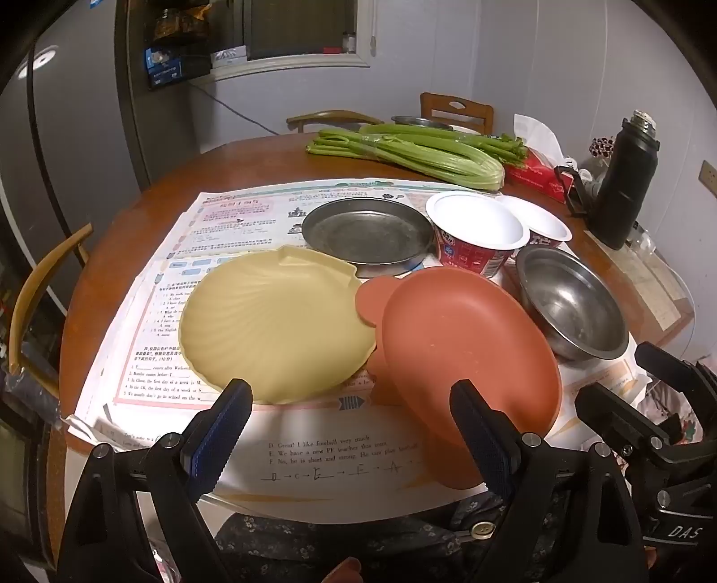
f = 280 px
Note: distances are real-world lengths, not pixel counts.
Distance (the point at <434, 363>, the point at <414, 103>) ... 156.6 cm
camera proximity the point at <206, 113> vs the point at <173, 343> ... the point at <173, 343>
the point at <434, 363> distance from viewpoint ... 19.0 cm
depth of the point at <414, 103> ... 119.9 cm
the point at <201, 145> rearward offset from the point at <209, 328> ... 95.2 cm
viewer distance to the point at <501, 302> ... 20.9 cm
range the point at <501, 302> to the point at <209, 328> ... 23.7 cm
